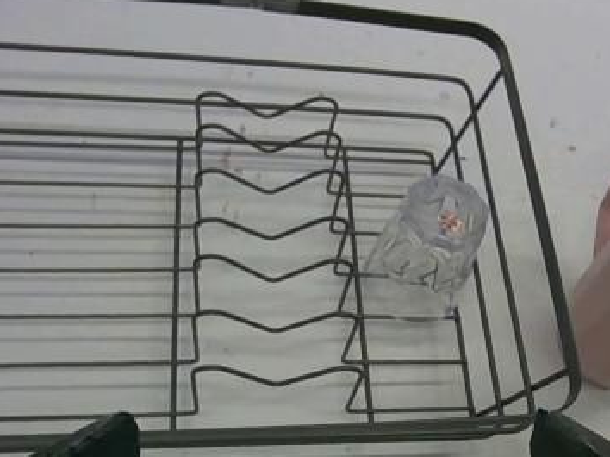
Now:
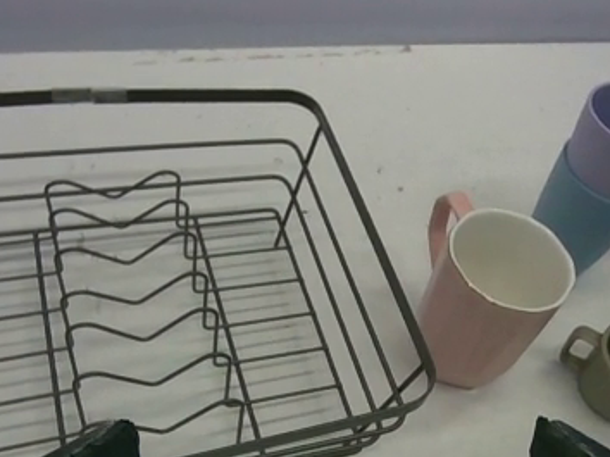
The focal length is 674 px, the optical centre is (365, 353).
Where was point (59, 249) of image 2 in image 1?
[201, 166]
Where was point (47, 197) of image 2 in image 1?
[198, 106]
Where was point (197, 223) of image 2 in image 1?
[346, 155]
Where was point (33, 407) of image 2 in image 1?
[152, 324]
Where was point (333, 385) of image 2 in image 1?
[458, 360]
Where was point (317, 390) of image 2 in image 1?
[440, 363]
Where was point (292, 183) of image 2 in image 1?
[455, 128]
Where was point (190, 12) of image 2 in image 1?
out of view
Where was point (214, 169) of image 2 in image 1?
[374, 97]
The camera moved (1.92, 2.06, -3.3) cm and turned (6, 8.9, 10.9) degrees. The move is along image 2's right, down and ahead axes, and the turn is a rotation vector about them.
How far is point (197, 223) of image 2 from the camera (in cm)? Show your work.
Same point in image 1: (346, 155)
Lens distortion: small
With the camera's turn undone = (346, 155) rotated by (-6, -8.9, -10.9) degrees = (212, 243)
Disparity in y = 243 − 223 = 20 px
Pixels from centre = 243 − 353 = -110 px
Depth = (focal length × move down − pixels from centre × move ahead) / disparity = (674 × 2.06 − (-110) × (-3.3)) / 20 = (1388.44 − 363) / 20 = 1025.44 / 20 = 51.3 cm
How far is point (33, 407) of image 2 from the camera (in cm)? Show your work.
Same point in image 1: (152, 324)
Lens distortion: small
With the camera's turn undone = (152, 324) rotated by (-6, -8.9, -10.9) degrees = (34, 449)
Disparity in y = 449 − 407 = 42 px
Pixels from centre = 449 − 353 = 96 px
Depth = (focal length × move down − pixels from centre × move ahead) / disparity = (674 × 2.06 − 96 × (-3.3)) / 42 = (1388.44 − (-316.8)) / 42 = 1705.24 / 42 = 40.6 cm
